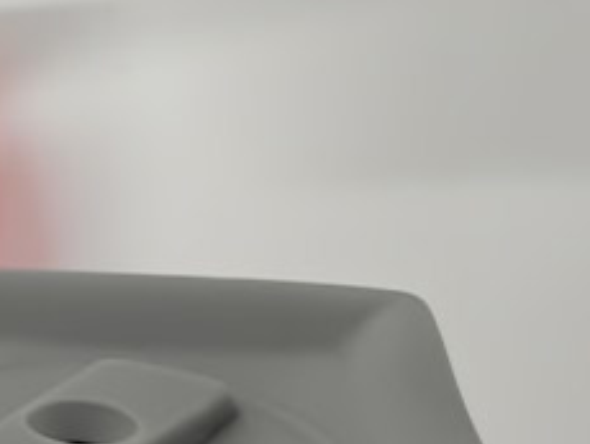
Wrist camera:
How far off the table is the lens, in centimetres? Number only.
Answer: 23.8
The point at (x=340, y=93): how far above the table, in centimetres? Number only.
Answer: 0.0
